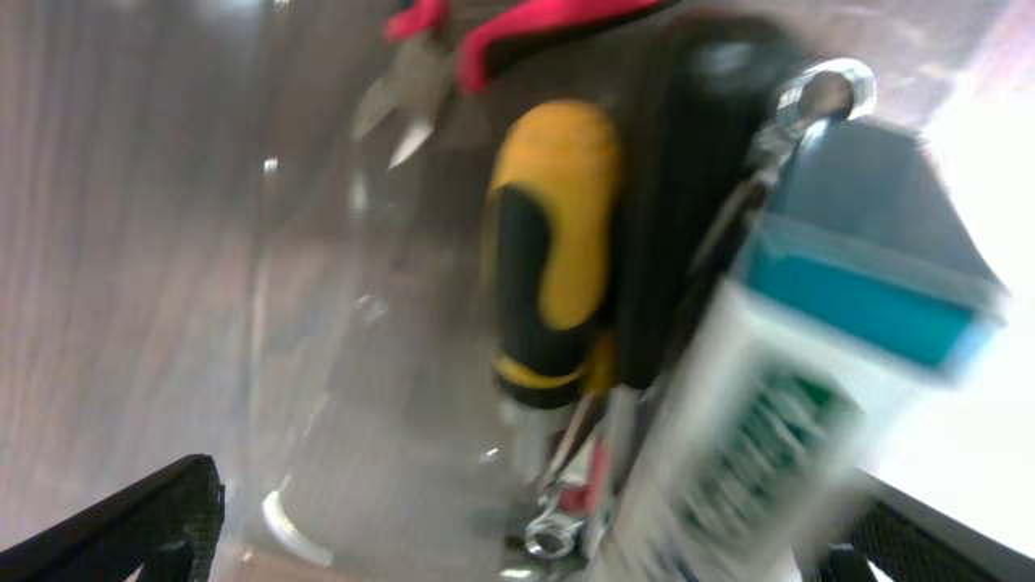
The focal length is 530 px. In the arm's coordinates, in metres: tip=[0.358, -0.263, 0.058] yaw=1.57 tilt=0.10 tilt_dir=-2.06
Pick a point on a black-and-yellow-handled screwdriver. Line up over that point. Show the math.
Black-and-yellow-handled screwdriver: pixel (555, 178)
Where the gripper would land: (529, 386)
Error right in the picture ≈ 0.005 m
Error up in the picture ≈ 0.049 m
Picture right, in the arm's axes = (cos(yaw), sin(yaw)) = (cos(1.57), sin(1.57)) = (0.001, 1.000)
Picture up, in the arm's axes = (-sin(yaw), cos(yaw)) = (-1.000, 0.001)
Move = error right × picture right + error up × picture up = 0.005 × (0.001, 1.000) + 0.049 × (-1.000, 0.001) = (-0.049, 0.005) m
Goal = tip + move = (0.358, -0.263) + (-0.049, 0.005) = (0.309, -0.258) m
Distance to move = √((-0.049)² + 0.005²) = 0.049 m
Lined up to begin with (within 0.02 m)? 0.049 ≥ 0.02, so no
